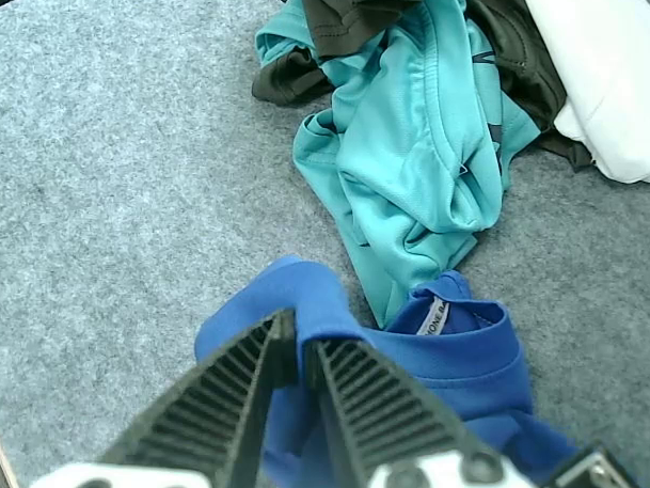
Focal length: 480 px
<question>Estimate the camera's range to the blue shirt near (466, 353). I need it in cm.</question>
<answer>19.8 centimetres</answer>
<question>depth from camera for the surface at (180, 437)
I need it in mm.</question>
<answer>86 millimetres</answer>
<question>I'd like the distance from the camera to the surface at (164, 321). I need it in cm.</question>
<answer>26.7 centimetres</answer>
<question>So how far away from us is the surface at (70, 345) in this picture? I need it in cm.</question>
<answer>26.3 centimetres</answer>
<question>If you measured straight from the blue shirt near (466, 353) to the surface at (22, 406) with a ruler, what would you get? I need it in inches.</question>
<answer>8.9 inches</answer>
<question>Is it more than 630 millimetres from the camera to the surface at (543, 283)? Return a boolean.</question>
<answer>false</answer>
